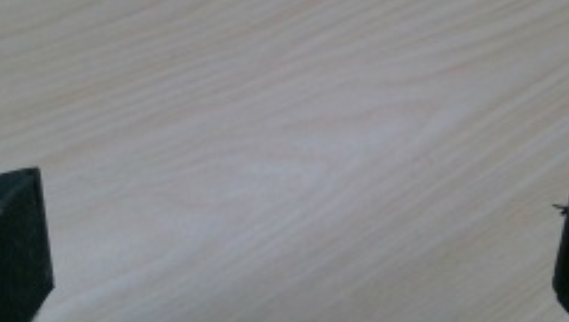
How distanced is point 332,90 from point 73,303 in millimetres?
134

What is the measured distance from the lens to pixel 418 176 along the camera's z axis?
20.4cm

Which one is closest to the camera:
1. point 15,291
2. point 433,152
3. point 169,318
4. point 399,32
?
point 15,291

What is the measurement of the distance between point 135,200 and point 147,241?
0.058ft

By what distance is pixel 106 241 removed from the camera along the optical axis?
18.1 centimetres

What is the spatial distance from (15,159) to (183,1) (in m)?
0.114

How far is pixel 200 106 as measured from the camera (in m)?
0.218

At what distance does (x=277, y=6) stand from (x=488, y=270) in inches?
6.16

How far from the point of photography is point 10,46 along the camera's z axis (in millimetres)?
232

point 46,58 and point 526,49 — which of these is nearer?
point 46,58

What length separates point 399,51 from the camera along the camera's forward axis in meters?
0.245

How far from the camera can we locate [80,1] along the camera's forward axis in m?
0.253

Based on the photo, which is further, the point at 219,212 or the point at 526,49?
the point at 526,49

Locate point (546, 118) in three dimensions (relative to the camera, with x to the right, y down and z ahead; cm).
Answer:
(11.0, -1.8, 22.6)

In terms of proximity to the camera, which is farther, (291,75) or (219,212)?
(291,75)

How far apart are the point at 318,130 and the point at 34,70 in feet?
0.419

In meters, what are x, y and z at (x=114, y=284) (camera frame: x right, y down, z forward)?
(-0.058, 0.042, 0.172)

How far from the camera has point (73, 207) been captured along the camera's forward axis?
7.36 inches

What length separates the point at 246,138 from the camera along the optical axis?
21.0 centimetres

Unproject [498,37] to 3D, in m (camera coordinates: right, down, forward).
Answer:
(0.102, -0.059, 0.255)

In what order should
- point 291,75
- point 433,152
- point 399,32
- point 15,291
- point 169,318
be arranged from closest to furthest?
point 15,291 → point 169,318 → point 433,152 → point 291,75 → point 399,32

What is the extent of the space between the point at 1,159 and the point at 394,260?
0.153 meters

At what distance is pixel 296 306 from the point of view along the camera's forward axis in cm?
17.2
